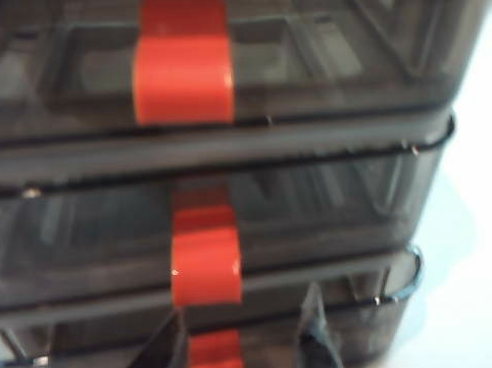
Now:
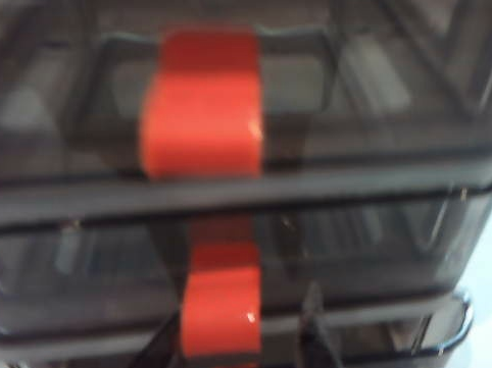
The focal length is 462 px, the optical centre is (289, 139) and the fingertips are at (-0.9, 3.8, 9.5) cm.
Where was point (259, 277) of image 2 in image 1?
[237, 235]
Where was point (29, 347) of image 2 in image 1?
[18, 314]
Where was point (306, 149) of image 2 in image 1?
[269, 108]
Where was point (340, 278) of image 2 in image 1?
[306, 239]
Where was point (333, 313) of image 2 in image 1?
[300, 271]
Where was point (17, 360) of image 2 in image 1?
[7, 327]
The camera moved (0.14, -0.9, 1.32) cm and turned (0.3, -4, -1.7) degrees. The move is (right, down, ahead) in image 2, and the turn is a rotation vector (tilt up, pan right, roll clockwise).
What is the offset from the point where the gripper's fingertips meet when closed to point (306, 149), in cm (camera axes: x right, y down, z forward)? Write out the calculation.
Match in image 1: (269, 108)
Lens distortion: small
With the camera's turn undone = (269, 108) rotated by (-0.3, 4, 1.7) degrees = (302, 110)
Shift in y = 110 - 149 = -39 px
Pixels from centre = 110 - 139 = -29 px
Depth = (focal length · move down - pixels from centre · move ahead) / shift = (462 · (-0.9) - (-29) · 1.32) / (-39) = (-415.8 - (-38.28)) / (-39) = -377.52 / (-39) = 9.7 cm
Right of the camera = (x - centre x) · depth / focal length = (306 - 289) · 9.7 / 462 = 0.4 cm
Down from the camera = (y - centre y) · depth / focal length = (149 - 139) · 9.7 / 462 = 0.2 cm
From the fingertips = (right, down, depth) - fingertips = (0.4, 0.2, 9.7) - (-0.9, 3.8, 9.5) = (1.3, -3.6, 0.2) cm
Would the fingertips close on that exact spot? no
